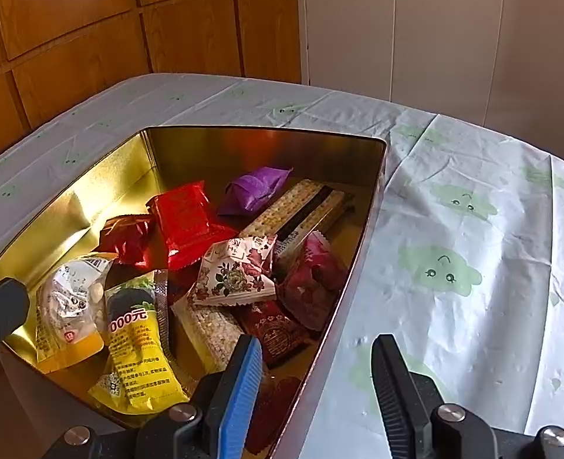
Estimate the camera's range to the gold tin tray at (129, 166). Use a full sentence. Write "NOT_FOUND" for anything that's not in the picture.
From the lens, the gold tin tray at (129, 166) is about 37.4cm away.
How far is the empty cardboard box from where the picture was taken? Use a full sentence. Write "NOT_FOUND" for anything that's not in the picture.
NOT_FOUND
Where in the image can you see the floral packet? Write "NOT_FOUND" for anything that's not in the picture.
(235, 271)
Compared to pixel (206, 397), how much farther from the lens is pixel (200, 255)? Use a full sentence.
Pixel (200, 255) is farther from the camera than pixel (206, 397) by 17.8cm.
